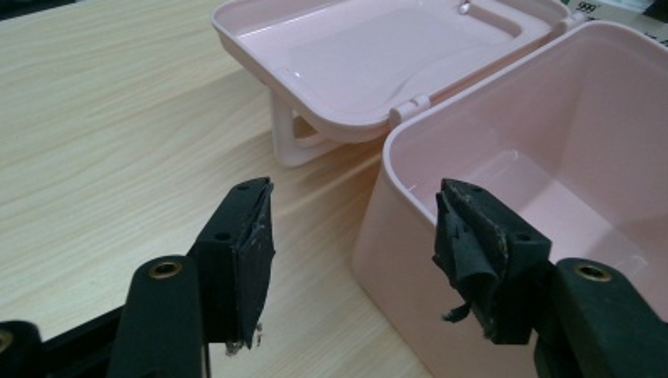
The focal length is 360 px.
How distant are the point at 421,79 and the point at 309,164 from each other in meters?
0.123

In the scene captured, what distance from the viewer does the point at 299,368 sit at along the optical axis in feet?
0.730

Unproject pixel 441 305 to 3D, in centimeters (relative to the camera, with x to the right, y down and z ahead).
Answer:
(5.1, 5.5, 17.4)

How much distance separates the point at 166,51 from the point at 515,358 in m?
0.391

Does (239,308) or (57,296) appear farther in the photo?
(57,296)

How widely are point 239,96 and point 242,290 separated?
299 millimetres

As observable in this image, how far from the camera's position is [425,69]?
0.765 feet

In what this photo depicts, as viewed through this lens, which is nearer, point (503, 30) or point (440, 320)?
point (440, 320)

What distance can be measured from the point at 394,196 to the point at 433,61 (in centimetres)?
13.8

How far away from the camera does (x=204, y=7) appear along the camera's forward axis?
415 millimetres

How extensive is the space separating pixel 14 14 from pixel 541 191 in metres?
1.823

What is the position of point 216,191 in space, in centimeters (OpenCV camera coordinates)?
(-9.3, 0.2, 28.4)

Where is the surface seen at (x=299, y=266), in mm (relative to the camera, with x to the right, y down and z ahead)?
(-25, 55, 258)

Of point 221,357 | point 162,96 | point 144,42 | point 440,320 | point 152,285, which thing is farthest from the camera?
point 144,42

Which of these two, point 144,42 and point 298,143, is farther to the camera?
point 144,42

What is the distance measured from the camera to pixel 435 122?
185 mm

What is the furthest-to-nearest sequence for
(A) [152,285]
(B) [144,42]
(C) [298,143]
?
(B) [144,42]
(C) [298,143]
(A) [152,285]

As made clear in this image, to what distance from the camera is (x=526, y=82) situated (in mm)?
235

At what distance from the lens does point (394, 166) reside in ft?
0.617

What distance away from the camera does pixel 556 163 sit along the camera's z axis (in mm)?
318

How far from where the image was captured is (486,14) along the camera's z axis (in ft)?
0.943

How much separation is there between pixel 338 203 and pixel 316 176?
0.030 m

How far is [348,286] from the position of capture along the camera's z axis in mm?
254
